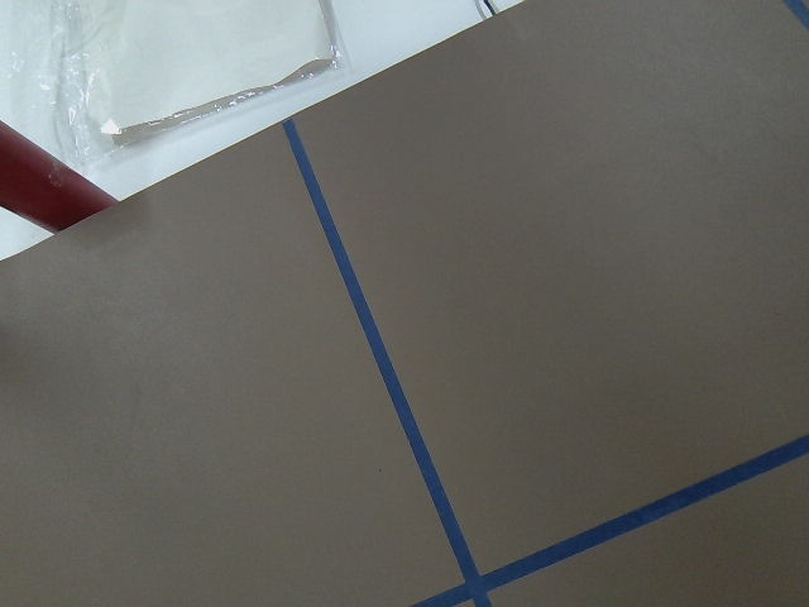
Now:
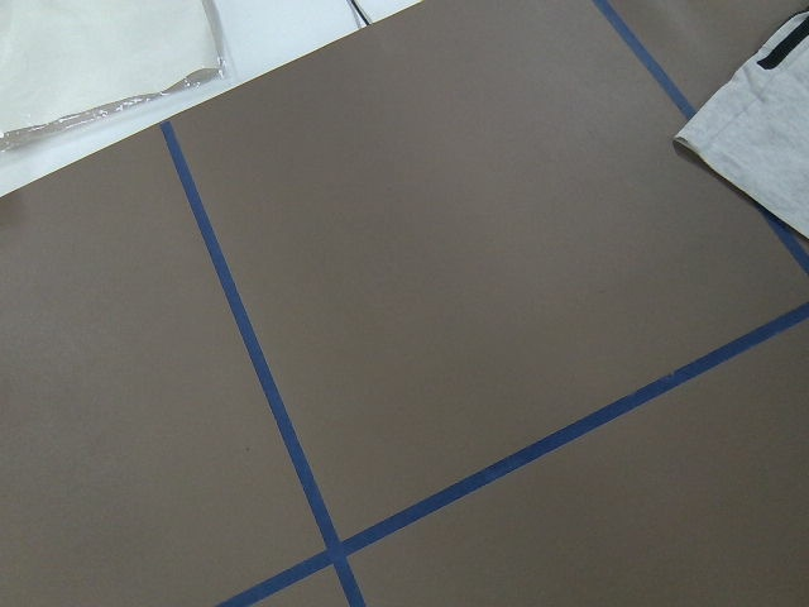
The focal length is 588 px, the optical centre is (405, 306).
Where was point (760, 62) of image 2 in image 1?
out of view
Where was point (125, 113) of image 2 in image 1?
[240, 106]
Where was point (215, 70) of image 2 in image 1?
[329, 60]
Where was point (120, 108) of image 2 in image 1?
[234, 102]
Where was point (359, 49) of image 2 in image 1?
[493, 38]
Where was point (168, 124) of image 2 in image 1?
[291, 122]
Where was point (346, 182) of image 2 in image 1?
[481, 184]
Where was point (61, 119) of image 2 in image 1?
[176, 114]
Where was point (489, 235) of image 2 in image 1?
[644, 245]
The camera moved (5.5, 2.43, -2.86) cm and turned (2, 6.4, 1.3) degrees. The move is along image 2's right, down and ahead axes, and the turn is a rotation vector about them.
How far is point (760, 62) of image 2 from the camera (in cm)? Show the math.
Same point in image 1: out of view, so can't triangulate
Depth ≈ 49.1 cm
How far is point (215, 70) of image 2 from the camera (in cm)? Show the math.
Same point in image 1: (329, 60)
Lens distortion: small
With the camera's turn undone = (329, 60) rotated by (-2, -6.4, -1.3) degrees = (257, 81)
Shift in x = 257 - 215 = 42 px
Pixels from centre = 257 - 405 = -148 px
Depth = (focal length · move right - pixels from centre · move ahead) / shift = (588 · 5.5 - (-148) · (-2.86)) / 42 = (3234 - 423.28) / 42 = 2810.72 / 42 = 66.9 cm
